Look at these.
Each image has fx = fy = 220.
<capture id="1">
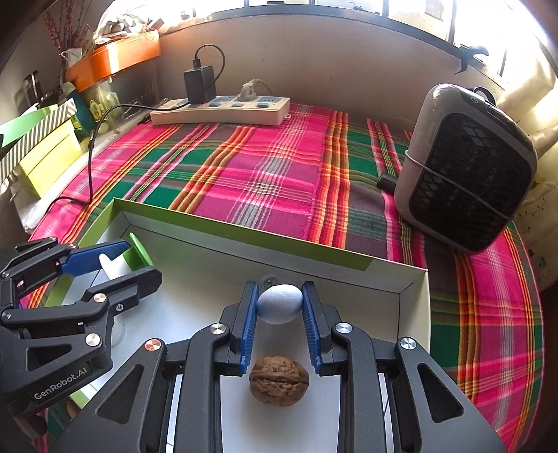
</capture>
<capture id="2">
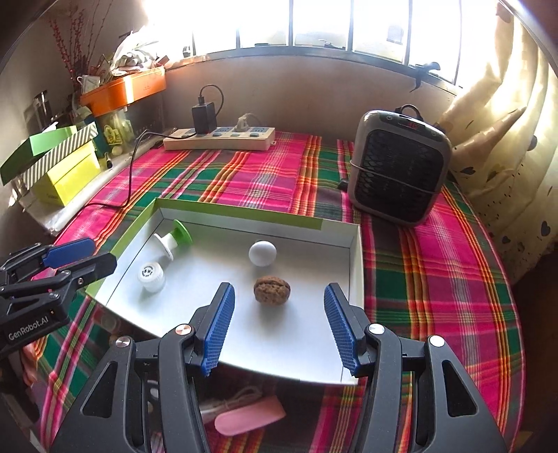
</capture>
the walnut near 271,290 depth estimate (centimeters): 16.4
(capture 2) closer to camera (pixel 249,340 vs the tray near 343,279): pixel 249,340
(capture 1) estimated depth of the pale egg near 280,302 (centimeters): 10.4
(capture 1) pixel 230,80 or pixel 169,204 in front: pixel 169,204
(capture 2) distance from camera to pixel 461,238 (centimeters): 23.3
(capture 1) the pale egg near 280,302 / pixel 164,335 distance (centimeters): 7.9
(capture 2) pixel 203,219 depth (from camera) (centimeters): 23.7
